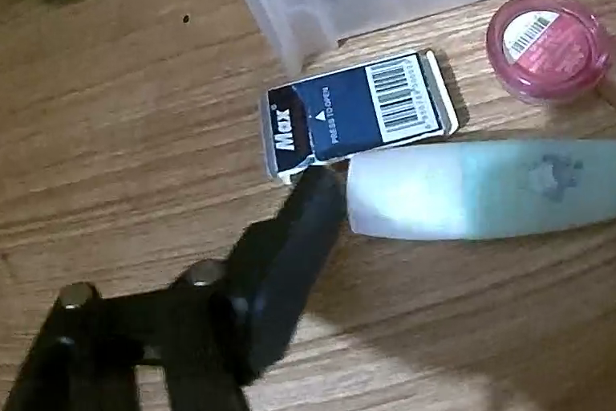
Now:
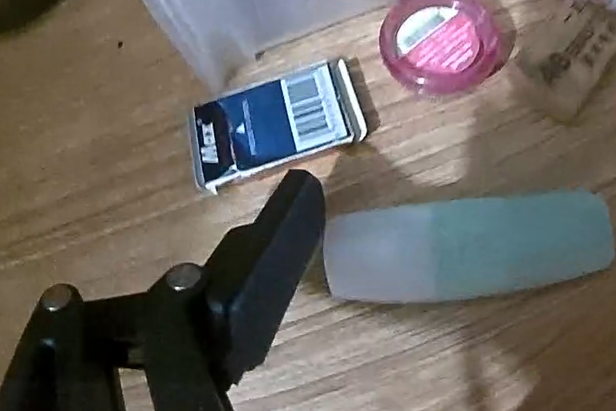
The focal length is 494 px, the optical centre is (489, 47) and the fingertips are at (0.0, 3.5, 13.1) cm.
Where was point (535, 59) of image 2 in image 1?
out of view
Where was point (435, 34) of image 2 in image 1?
[544, 37]
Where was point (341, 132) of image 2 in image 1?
[431, 124]
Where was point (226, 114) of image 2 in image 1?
[303, 100]
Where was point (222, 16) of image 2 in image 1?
out of view
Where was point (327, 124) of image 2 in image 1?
[417, 116]
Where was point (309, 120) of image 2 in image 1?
[396, 110]
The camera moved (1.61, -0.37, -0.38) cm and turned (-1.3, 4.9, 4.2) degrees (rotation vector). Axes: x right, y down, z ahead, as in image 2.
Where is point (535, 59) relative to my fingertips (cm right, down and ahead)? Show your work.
Same point in image 1: out of view, so can't triangulate
Depth: about 14.4 cm
Right of the camera = (x - centre x) * depth / focal length = (535 - 489) * 14.4 / 494 = 1.3 cm
Down from the camera = (y - centre y) * depth / focal length = (59 - 47) * 14.4 / 494 = 0.3 cm
Offset = (right, down, depth) - fingertips = (1.3, 0.3, 14.4) - (0.0, 3.5, 13.1) = (1.3, -3.2, 1.3) cm
Between the fingers? no
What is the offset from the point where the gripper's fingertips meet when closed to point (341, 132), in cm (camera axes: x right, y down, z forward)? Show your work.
Same point in image 1: (431, 124)
Lens distortion: too large to triangulate
Depth: about 13.0 cm
Right of the camera: about -4.1 cm
Down from the camera: about 2.3 cm
Offset = (right, down, depth) - fingertips = (-4.1, 2.3, 13.0) - (0.0, 3.5, 13.1) = (-4.1, -1.2, -0.1) cm
Between the fingers? maybe
